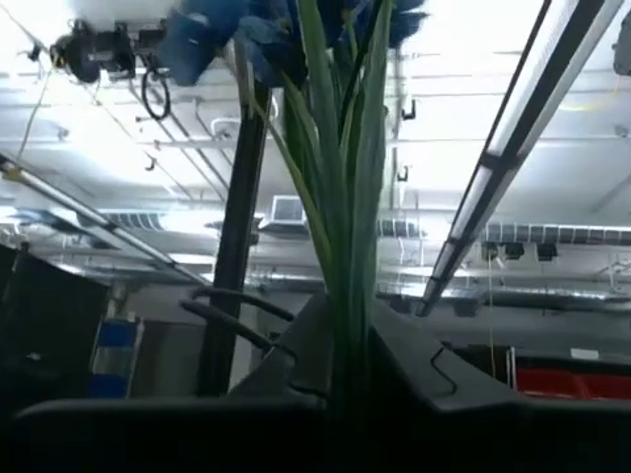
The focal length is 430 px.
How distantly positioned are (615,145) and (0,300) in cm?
394.9

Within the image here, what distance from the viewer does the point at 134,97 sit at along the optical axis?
9.724 ft

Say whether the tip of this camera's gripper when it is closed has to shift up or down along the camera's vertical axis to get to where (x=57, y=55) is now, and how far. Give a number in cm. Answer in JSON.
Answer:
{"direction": "up", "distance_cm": 117.2}

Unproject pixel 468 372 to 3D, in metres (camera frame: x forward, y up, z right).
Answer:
(0.066, -0.021, 0.024)

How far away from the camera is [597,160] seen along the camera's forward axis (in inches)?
127.71

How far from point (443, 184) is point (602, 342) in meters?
2.923

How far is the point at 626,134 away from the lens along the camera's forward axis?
2916 mm

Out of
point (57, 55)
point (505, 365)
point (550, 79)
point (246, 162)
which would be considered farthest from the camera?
point (505, 365)

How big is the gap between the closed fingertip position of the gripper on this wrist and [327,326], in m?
0.026

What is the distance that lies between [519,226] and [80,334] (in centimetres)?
386.1

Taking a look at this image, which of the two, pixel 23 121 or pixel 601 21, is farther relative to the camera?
pixel 23 121

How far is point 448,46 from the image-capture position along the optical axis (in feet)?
7.694

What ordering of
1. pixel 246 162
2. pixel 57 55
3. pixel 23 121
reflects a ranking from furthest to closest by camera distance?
pixel 23 121 → pixel 57 55 → pixel 246 162

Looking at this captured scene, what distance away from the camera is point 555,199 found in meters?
3.784

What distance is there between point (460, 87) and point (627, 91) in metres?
0.995

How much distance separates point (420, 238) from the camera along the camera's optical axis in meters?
4.220

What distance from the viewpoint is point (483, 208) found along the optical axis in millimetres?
2493

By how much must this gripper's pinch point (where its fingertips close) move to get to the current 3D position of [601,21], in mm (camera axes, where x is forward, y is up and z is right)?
(1173, 664, 848)

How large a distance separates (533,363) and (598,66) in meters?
2.680

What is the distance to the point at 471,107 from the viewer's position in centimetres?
279.2

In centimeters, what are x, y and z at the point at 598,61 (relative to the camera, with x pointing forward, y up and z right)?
(239.7, 98.4, 158.7)

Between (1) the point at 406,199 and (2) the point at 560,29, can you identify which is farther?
(1) the point at 406,199

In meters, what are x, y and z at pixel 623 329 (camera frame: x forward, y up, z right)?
(4.867, -1.060, 3.512)

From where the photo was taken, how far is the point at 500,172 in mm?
2125

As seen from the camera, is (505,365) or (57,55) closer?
(57,55)

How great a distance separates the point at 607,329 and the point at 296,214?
151.51 inches

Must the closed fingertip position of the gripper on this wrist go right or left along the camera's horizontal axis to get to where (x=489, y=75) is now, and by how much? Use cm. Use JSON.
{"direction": "right", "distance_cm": 100.9}
